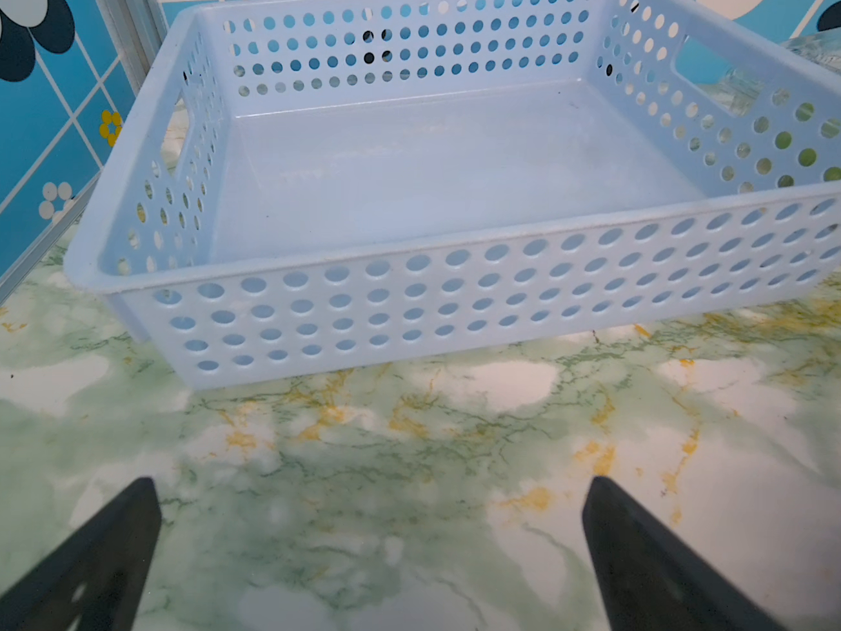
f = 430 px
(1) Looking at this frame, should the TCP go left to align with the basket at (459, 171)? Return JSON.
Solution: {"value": false}
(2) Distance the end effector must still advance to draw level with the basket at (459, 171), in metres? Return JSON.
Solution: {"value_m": 0.238}
